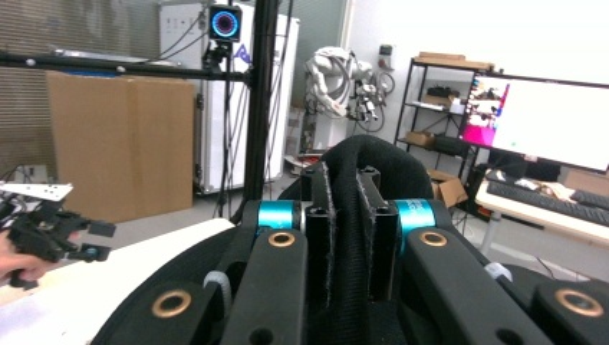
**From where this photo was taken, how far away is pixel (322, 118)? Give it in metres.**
3.25 m

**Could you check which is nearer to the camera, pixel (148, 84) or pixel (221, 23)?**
pixel (221, 23)

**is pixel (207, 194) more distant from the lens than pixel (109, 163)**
yes

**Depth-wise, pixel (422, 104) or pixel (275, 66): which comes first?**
pixel (275, 66)

